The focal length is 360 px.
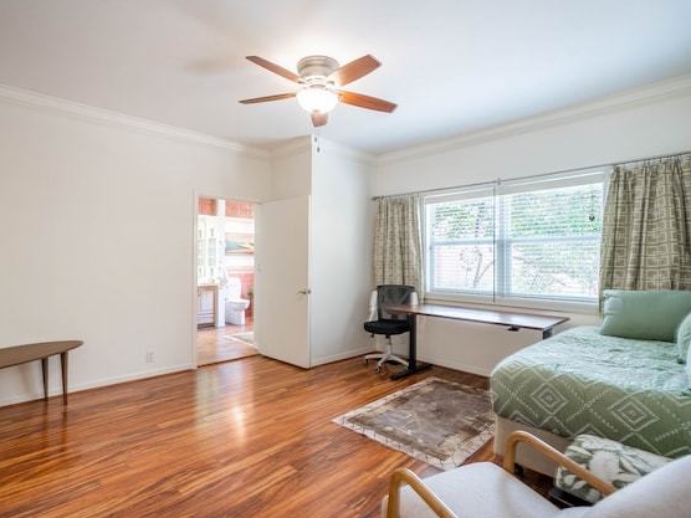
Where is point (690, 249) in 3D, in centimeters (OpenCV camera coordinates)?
(269, -8, 298)

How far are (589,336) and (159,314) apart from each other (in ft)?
13.2

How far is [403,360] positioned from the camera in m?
4.28

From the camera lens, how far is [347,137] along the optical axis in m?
4.28

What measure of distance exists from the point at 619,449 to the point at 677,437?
27 cm

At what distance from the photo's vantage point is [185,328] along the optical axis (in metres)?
4.00

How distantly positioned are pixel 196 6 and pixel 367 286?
3.69 metres

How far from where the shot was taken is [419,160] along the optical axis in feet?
15.3

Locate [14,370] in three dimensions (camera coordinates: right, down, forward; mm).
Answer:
(-2859, 964, 2940)

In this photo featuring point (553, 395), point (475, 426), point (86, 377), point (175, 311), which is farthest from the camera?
point (175, 311)

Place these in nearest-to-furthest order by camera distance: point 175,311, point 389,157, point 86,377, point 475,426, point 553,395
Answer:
point 553,395 < point 475,426 < point 86,377 < point 175,311 < point 389,157

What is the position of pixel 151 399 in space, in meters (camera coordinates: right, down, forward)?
(-1.77, 1.27, 3.16)

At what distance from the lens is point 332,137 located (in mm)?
4281

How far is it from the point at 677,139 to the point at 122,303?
5.20 meters

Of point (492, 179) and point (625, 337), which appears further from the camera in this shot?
point (492, 179)

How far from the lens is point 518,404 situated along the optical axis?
6.97 feet

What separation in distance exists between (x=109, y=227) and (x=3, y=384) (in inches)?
62.6

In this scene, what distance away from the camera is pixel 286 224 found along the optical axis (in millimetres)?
4402

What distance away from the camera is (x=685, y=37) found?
2501 millimetres

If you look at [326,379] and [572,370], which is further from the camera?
[326,379]

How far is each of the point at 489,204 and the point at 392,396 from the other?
2.37 m

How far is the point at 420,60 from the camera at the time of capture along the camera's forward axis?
104 inches

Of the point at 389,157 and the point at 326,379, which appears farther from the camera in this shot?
the point at 389,157
